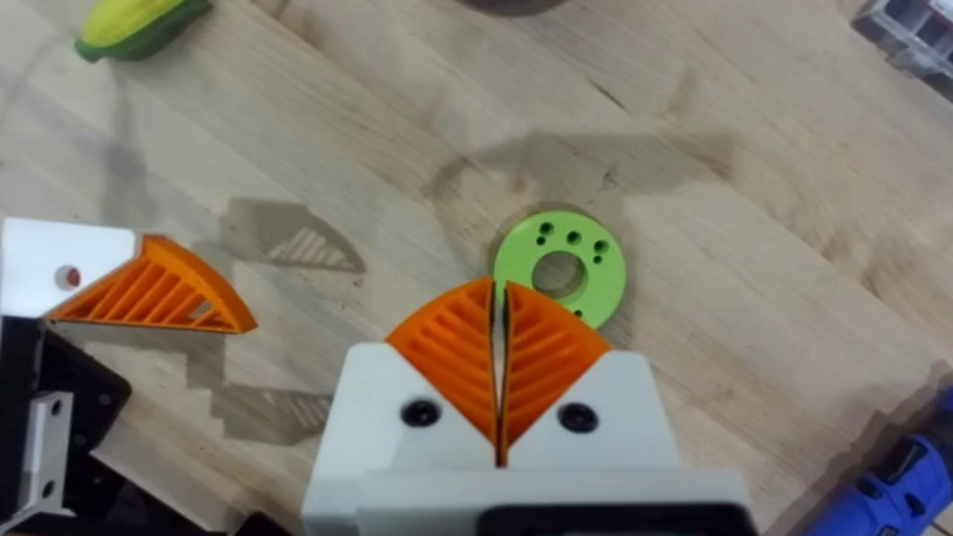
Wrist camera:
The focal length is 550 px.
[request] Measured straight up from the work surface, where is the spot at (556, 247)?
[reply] It's 2.0 cm up.
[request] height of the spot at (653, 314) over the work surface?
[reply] Its height is 0.0 cm.
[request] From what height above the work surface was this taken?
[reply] It's 37.7 cm up.
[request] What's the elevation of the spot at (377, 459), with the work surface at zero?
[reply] Its height is 29.8 cm.
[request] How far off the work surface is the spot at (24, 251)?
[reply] Its height is 16.9 cm.
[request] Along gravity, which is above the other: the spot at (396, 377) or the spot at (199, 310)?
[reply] The spot at (396, 377) is higher.
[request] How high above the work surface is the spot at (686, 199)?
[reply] Its height is 0.0 cm.
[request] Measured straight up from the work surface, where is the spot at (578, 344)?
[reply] Its height is 26.5 cm.
